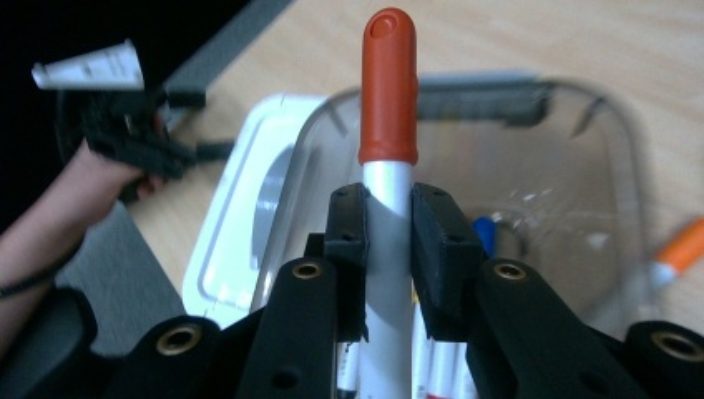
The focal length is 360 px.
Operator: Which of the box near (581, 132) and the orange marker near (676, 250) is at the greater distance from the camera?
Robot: I think the orange marker.
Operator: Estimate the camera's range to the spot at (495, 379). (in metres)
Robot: I'd say 0.064 metres.
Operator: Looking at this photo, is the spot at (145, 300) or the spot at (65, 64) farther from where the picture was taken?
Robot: Looks like the spot at (145, 300).
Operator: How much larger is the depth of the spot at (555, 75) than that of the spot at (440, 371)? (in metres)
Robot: by 0.070 metres
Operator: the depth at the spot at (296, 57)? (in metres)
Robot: I'd say 0.422 metres.
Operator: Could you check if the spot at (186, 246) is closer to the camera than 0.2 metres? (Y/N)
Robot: N
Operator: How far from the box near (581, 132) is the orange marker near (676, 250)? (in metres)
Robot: Best guess: 0.123 metres.
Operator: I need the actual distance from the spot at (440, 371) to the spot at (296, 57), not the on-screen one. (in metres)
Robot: 0.357 metres or so.
